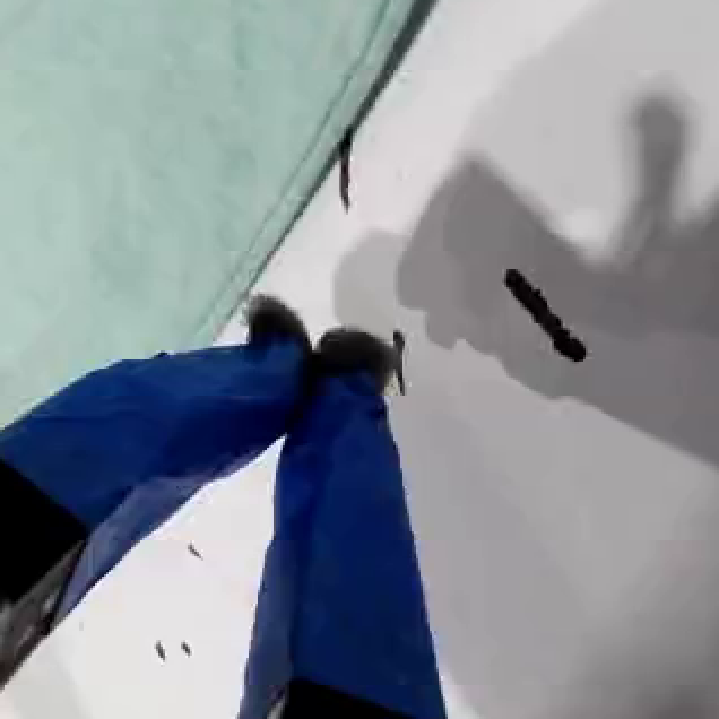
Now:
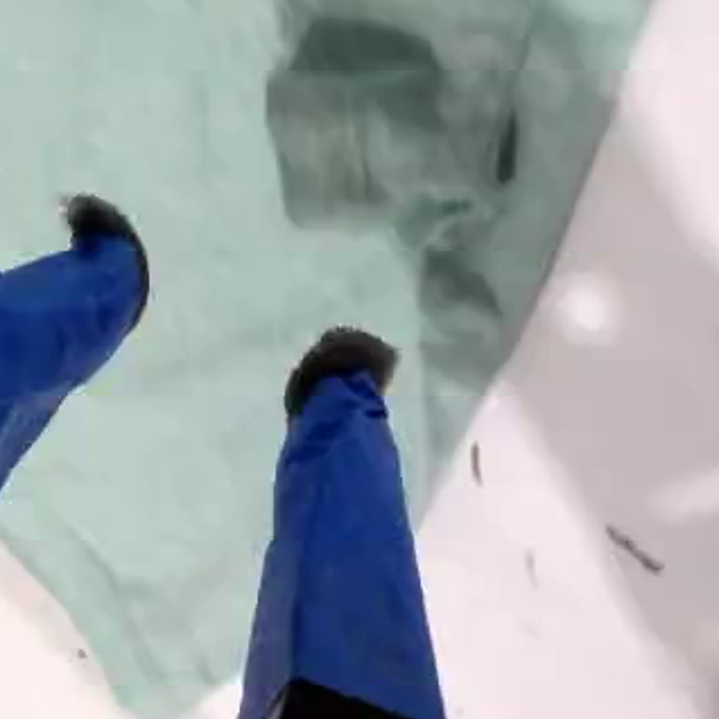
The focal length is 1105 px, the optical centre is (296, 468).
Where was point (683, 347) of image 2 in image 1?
[533, 46]
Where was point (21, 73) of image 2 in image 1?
out of view
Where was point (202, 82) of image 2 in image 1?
out of view
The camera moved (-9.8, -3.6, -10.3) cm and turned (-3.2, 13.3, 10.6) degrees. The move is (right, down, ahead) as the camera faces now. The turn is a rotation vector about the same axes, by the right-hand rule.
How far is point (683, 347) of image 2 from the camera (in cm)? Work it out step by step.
Same point in image 1: (533, 46)
Lens distortion: small
Without the rotation = (533, 46) rotated by (3.2, -13.3, -10.6) degrees = (189, -33)
Shift in x = 189 - 683 = -494 px
Pixels from centre = 189 - 296 = -107 px
Depth = (focal length · move right - pixels from centre · move ahead) / shift = (1105 · (-9.8) - (-107) · (-10.3)) / (-494) = (-10829 - 1102.1) / (-494) = -11931.1 / (-494) = 24.2 cm
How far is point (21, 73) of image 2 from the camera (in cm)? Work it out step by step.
Same point in image 1: out of view, so can't triangulate
Depth by eye ≈ 29.5 cm
